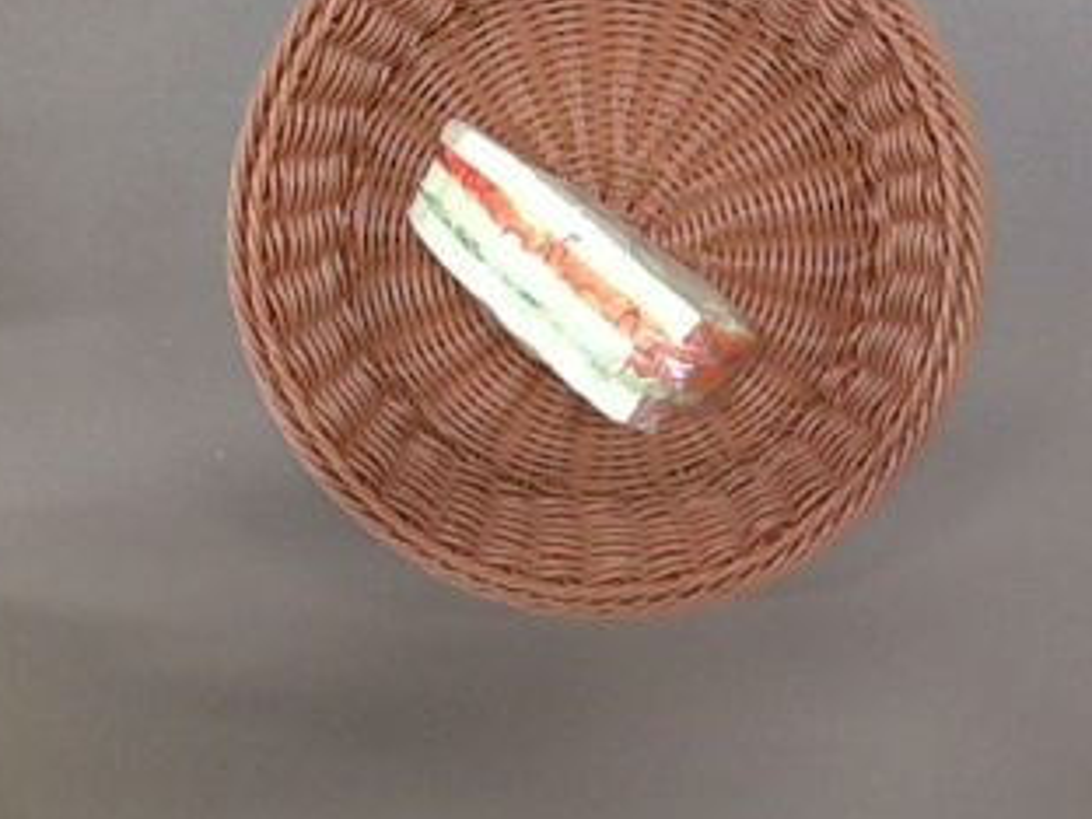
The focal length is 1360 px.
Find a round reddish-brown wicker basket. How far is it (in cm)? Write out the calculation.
Position in the image: (670, 33)
Endpoints: (232, 231), (985, 231)
Size in pixels = 985 − 232 = 753 px
True size ≈ 28.9 cm
Distance = focal length × true size ÷ size in pixels = 1360 × 28.9 ÷ 753 = 52.2 cm
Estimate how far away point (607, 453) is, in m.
0.587
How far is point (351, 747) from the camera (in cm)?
63.7
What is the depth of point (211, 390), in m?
0.592
